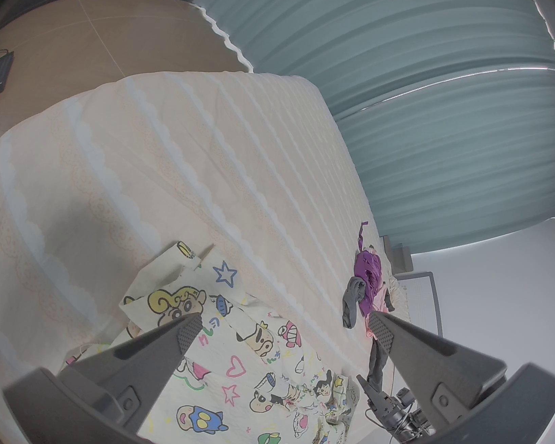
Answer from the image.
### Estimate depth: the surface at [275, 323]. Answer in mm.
About 206 mm from the camera.

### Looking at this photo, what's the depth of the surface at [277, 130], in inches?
About 14.4 in from the camera.

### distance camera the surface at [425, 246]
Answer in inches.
It's roughly 66.2 in from the lens.

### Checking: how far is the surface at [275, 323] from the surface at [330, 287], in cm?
Best guess: 21.7 cm.

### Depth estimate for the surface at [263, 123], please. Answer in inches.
About 12.9 in from the camera.

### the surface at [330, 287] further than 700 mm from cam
nope

